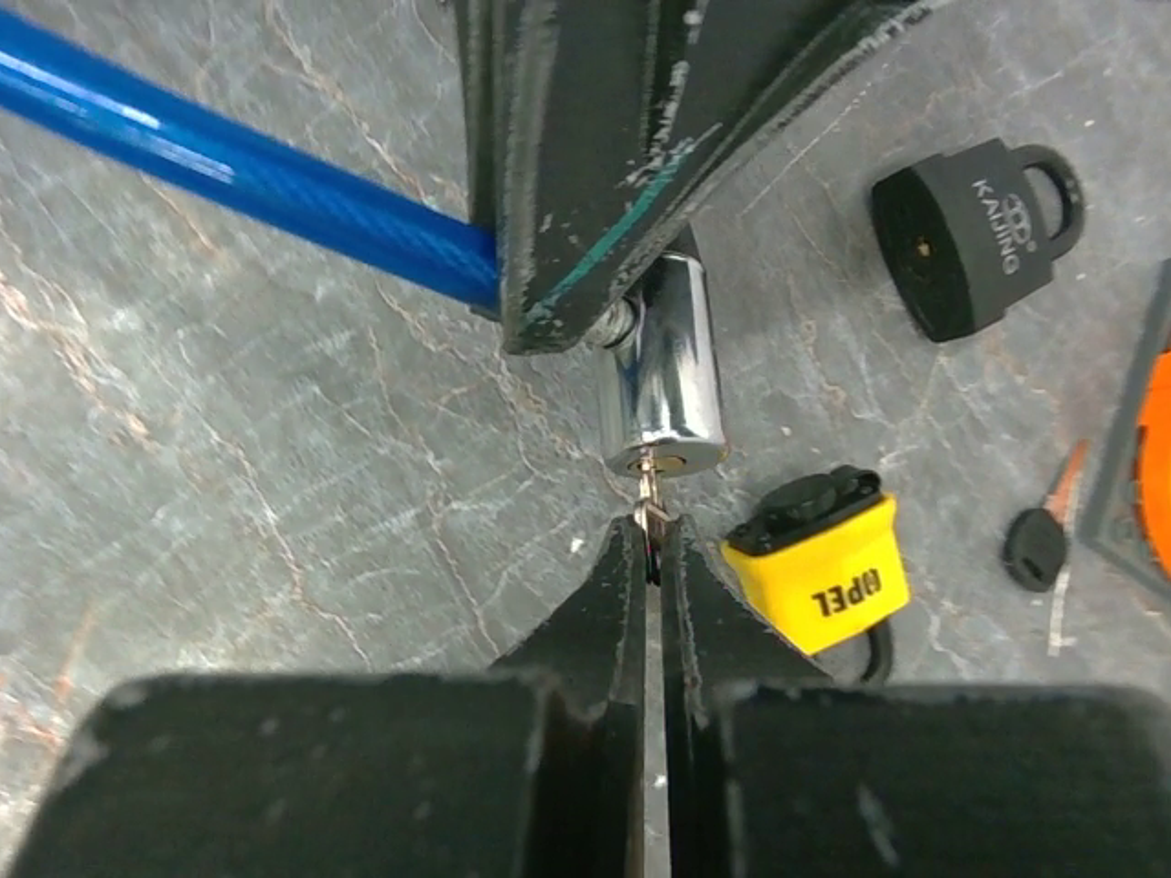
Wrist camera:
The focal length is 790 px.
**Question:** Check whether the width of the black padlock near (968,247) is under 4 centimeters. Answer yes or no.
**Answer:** no

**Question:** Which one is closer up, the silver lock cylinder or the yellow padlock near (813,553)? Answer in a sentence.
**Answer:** Between the silver lock cylinder and the yellow padlock near (813,553), the one that comes first in depth is the silver lock cylinder.

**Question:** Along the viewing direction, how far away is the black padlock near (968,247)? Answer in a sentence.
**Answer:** Seen from the camera, the black padlock near (968,247) lies at a depth of 24.2 centimeters.

